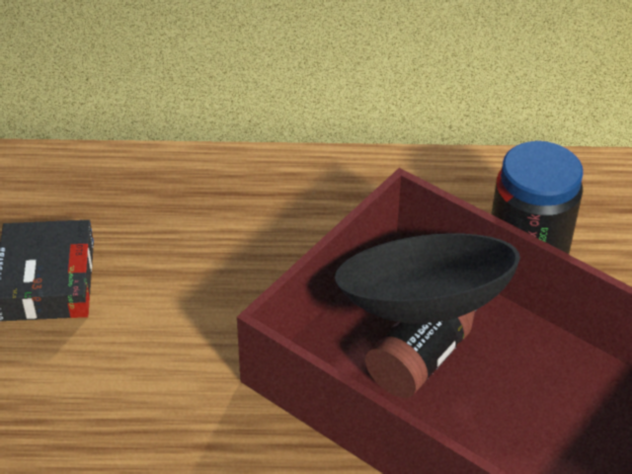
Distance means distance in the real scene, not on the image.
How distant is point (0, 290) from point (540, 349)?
16.48 inches

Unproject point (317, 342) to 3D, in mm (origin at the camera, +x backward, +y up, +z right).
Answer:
(-966, -81, 1)

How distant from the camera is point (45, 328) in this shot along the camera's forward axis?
977 millimetres

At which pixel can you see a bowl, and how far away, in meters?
[429, 276], 0.956 meters

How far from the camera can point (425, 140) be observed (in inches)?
84.38

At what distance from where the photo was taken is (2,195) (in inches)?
42.59

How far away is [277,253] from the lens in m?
1.04

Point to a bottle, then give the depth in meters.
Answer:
(414, 353), 0.905 meters

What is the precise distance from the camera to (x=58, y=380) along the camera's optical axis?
94.2 centimetres

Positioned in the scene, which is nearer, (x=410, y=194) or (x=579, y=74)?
(x=410, y=194)

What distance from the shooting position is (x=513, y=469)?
2.907 ft

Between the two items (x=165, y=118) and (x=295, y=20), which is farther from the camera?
(x=295, y=20)

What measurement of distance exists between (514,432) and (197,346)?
24.9 centimetres

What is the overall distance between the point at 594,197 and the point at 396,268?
22.7cm

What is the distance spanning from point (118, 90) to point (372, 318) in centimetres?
134.9

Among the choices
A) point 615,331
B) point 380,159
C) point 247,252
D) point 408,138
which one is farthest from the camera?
point 408,138

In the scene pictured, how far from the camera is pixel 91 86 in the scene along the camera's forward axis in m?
2.24

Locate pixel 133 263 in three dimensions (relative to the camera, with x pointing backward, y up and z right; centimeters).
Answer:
(-102.7, -2.1, -14.9)

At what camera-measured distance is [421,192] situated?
98.9 centimetres
